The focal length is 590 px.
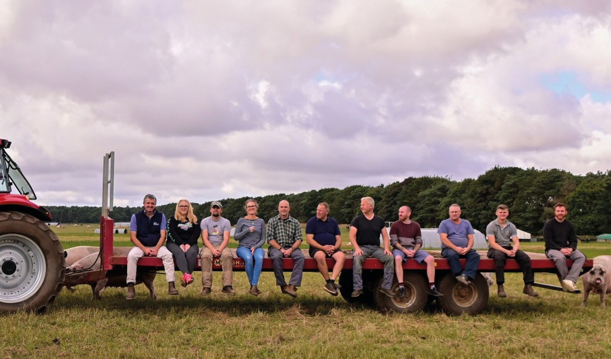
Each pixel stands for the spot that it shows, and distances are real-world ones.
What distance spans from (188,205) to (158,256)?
3.32 feet

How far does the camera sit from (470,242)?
9.60 m

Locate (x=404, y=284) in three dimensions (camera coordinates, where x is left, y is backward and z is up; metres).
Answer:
(-1.60, -9.58, -1.69)

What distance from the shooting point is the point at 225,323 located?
8344mm

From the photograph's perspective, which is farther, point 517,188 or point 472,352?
point 517,188

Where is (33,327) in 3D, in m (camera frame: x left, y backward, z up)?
(3.54, -7.71, -1.93)

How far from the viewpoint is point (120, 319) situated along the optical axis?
330 inches

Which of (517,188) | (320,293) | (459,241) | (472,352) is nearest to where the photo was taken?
(472,352)

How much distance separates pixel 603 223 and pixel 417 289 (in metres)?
72.0

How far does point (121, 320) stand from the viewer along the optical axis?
8.30 meters

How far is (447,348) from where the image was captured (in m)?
7.00

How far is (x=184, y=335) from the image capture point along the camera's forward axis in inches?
295

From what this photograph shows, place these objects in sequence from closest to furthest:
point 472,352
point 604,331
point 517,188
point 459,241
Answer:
1. point 472,352
2. point 604,331
3. point 459,241
4. point 517,188

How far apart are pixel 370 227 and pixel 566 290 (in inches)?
135

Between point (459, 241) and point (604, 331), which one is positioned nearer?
point (604, 331)

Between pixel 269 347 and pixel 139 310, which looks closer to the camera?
pixel 269 347

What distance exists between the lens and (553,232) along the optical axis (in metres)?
10.5

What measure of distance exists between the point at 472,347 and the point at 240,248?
156 inches

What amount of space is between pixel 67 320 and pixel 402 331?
4.61m

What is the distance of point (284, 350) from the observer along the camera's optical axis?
6.75 metres

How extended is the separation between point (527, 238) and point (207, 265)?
7130cm

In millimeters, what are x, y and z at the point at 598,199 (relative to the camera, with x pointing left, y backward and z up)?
(-36277, -73312, -2441)

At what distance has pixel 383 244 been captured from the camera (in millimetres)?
9953
